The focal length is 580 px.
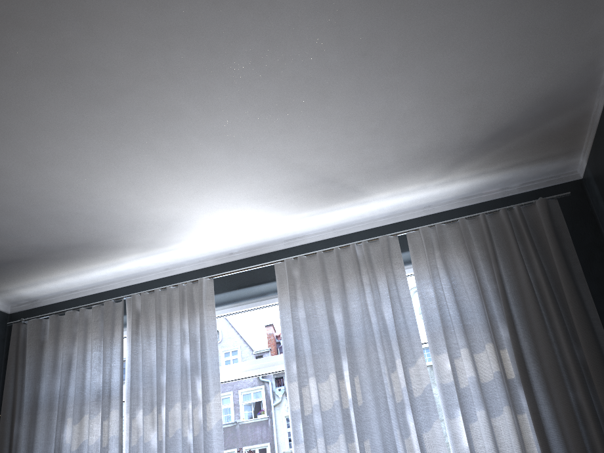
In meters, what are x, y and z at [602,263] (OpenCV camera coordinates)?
(1.80, 0.22, 3.47)

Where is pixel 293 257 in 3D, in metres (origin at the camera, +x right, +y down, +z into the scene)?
(-0.05, 0.21, 3.86)

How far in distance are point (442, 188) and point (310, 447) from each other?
1772 mm

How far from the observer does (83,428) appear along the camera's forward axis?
12.6 ft

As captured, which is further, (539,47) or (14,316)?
(14,316)

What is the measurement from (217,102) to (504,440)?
227 cm

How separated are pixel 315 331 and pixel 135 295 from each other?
134cm

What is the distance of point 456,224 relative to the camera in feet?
12.0

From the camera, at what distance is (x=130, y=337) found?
3985 millimetres

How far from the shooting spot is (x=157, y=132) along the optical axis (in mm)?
2868

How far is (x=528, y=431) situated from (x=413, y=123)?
5.64 feet

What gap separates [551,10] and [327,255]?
77.5 inches

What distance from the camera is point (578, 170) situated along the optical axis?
3699 millimetres

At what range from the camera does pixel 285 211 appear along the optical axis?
3.74 meters

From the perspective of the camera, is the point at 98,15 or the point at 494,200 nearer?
the point at 98,15

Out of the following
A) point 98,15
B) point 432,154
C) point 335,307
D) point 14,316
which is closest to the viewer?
point 98,15

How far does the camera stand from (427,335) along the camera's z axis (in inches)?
135

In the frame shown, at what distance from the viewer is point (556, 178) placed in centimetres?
374

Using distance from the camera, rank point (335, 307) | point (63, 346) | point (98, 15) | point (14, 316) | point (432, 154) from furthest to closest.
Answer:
point (14, 316) > point (63, 346) > point (335, 307) > point (432, 154) > point (98, 15)

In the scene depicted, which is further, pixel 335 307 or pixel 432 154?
pixel 335 307

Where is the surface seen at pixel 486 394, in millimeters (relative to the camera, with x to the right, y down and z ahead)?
(1007, 914, 3158)

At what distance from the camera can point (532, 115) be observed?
3.11 meters

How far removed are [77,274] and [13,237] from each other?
680 millimetres
